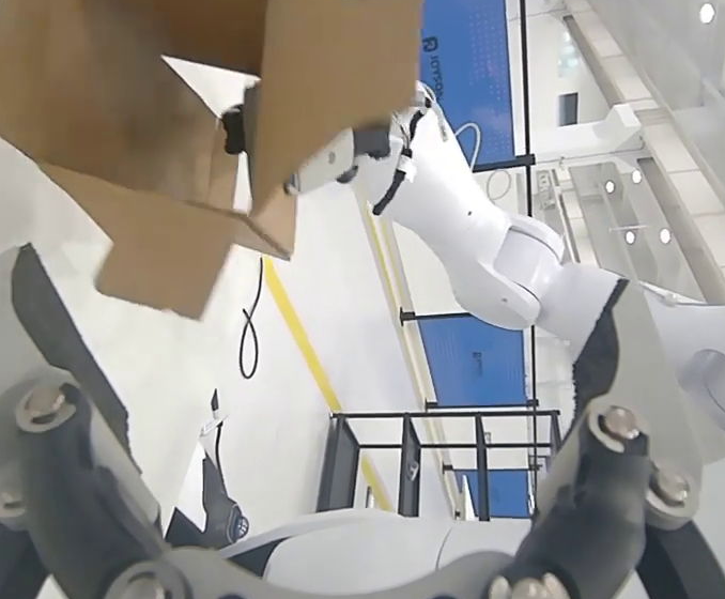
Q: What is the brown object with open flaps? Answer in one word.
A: Box
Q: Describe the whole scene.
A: An open cardboard box is at the upper left, next to a white robot arm that reaches in from the right. Behind them are a pale floor with a yellow line, a black metal frame and blue panels. Dark and grey gripper fingers show at the lower left and lower right.
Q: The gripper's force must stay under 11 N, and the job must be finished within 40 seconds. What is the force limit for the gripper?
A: The gripper's force must stay under 11 N.
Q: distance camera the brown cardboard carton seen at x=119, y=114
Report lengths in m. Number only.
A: 0.202
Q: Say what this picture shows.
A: A white robot arm is next to an open cardboard box, seen between the fingers of a gripper.
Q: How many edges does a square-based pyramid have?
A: Eight edges
